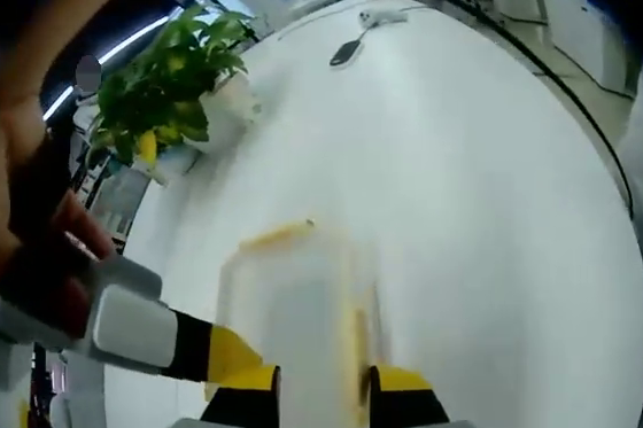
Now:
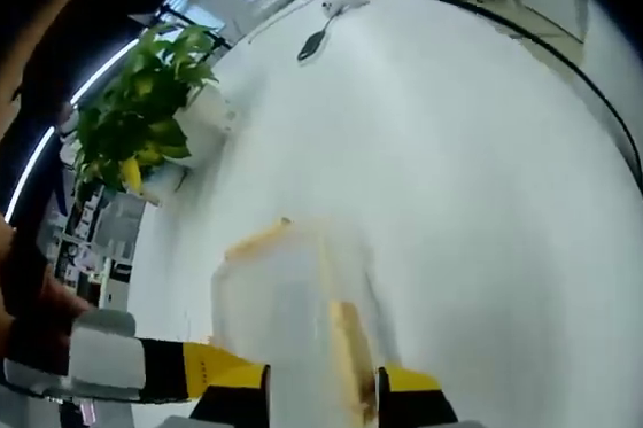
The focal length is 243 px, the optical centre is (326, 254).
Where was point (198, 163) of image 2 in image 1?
[212, 149]
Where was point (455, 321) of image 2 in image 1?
[454, 335]
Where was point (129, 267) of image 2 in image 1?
[122, 243]
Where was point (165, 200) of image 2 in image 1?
[173, 180]
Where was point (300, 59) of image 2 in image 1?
[332, 64]
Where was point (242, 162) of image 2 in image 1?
[262, 156]
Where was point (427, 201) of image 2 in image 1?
[442, 223]
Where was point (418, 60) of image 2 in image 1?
[448, 88]
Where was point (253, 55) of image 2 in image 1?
[281, 52]
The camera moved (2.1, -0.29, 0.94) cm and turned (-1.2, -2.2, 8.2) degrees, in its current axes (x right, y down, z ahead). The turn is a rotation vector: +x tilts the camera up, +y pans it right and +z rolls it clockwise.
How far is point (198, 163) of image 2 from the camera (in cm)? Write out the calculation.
In image 1: (212, 149)
Lens distortion: too large to triangulate
Depth ~ 45.6 cm
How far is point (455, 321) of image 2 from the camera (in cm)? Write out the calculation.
In image 1: (454, 335)
Lens distortion: too large to triangulate
Depth ~ 13.9 cm
